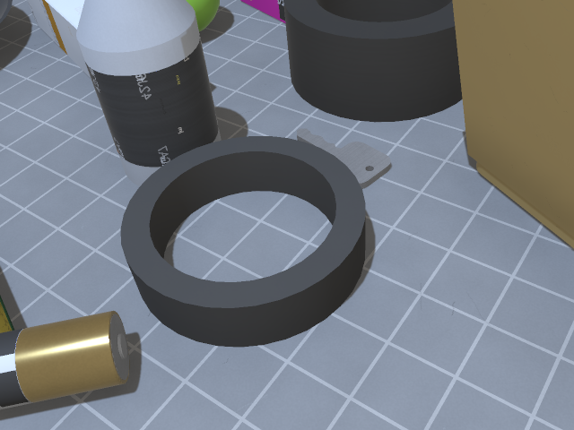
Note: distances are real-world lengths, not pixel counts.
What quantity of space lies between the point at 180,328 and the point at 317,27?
0.16 meters

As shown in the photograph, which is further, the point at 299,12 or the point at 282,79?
the point at 282,79

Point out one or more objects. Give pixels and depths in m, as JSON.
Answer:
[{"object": "battery", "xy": [63, 358], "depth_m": 0.197}]

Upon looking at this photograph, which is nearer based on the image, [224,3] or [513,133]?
[513,133]

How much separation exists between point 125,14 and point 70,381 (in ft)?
0.46

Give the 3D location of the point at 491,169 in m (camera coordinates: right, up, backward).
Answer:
(0.092, 0.020, -0.265)

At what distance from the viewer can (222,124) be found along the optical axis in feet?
1.07

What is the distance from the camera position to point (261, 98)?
0.34 metres

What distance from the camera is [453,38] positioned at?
0.29 m

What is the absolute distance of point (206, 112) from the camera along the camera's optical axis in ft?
0.91

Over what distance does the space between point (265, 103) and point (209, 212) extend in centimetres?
9.1

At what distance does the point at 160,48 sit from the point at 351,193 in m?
0.10

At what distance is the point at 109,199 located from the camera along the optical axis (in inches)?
11.40

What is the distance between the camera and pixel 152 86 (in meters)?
0.25

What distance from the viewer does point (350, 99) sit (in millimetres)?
311

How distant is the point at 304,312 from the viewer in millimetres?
216

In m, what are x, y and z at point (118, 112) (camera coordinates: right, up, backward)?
(-0.074, 0.045, -0.262)

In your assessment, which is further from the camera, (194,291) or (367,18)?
(367,18)
